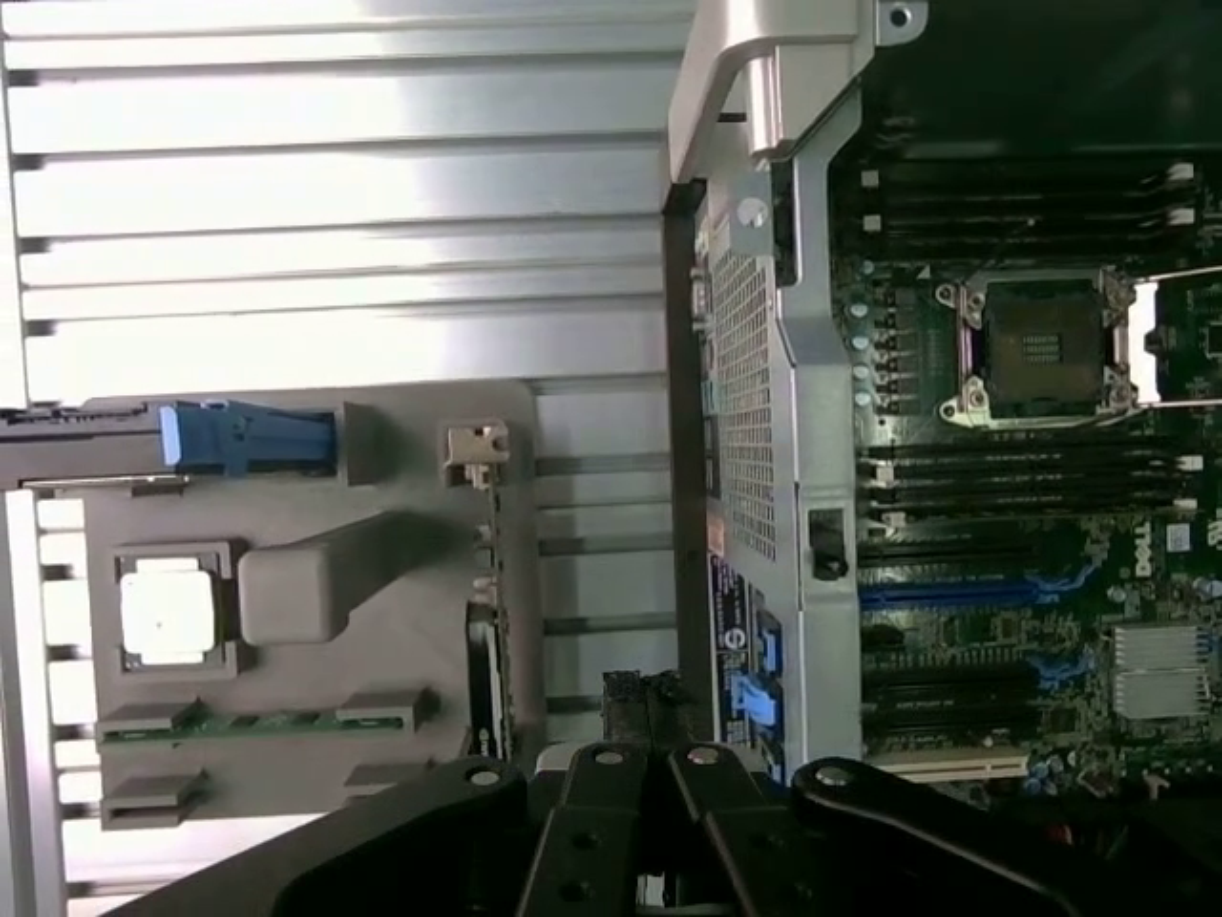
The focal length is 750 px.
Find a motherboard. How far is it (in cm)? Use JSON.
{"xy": [1028, 306], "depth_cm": 35.6}
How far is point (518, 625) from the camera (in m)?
0.37
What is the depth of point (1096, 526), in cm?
36.2
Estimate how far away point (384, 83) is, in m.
0.36
